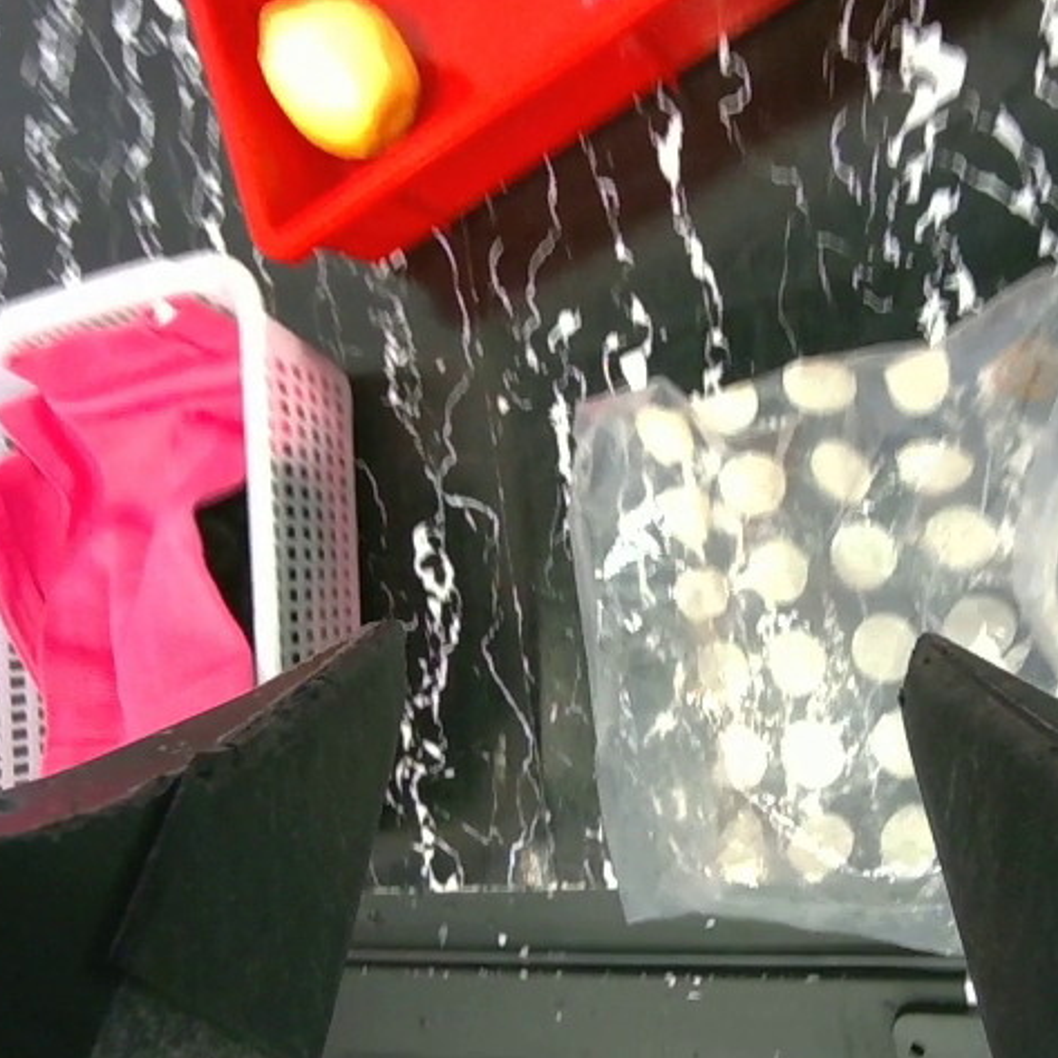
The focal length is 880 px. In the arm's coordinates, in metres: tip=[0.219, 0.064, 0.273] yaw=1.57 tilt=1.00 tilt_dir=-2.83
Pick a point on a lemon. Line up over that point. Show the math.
Lemon: at (341, 70)
Where the gripper would land: (909, 612)
Offset right in the image ≈ -0.262 m
Offset up in the image ≈ 0.278 m
Image right, in the arm's axes = (cos(yaw), sin(yaw)) = (cos(1.57), sin(1.57)) = (0.001, 1.000)
Image up, in the arm's axes = (-sin(yaw), cos(yaw)) = (-1.000, 0.001)
Move = offset right * image right + offset up * image up = -0.262 * (0.001, 1.000) + 0.278 * (-1.000, 0.001) = (-0.278, -0.262) m
Target = tip + move = (0.219, 0.064) + (-0.278, -0.262) = (-0.059, -0.198) m
Length of the move = sqrt((-0.278)^2 + (-0.262)^2) = 0.382 m
Lined up to begin with (within 0.02 m)? 0.382 >= 0.02, so no
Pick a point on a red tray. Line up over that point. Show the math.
Red tray: at (529, 70)
Where the gripper would land: (909, 612)
Offset right in the image ≈ -0.139 m
Offset up in the image ≈ 0.237 m
Image right, in the arm's axes = (cos(yaw), sin(yaw)) = (cos(1.57), sin(1.57)) = (0.001, 1.000)
Image up, in the arm's axes = (-sin(yaw), cos(yaw)) = (-1.000, 0.001)
Move = offset right * image right + offset up * image up = -0.139 * (0.001, 1.000) + 0.237 * (-1.000, 0.001) = (-0.237, -0.139) m
Target = tip + move = (0.219, 0.064) + (-0.237, -0.139) = (-0.018, -0.075) m
Length of the move = sqrt((-0.237)^2 + (-0.139)^2) = 0.275 m
Lined up to begin with (within 0.02 m)? 0.275 >= 0.02, so no
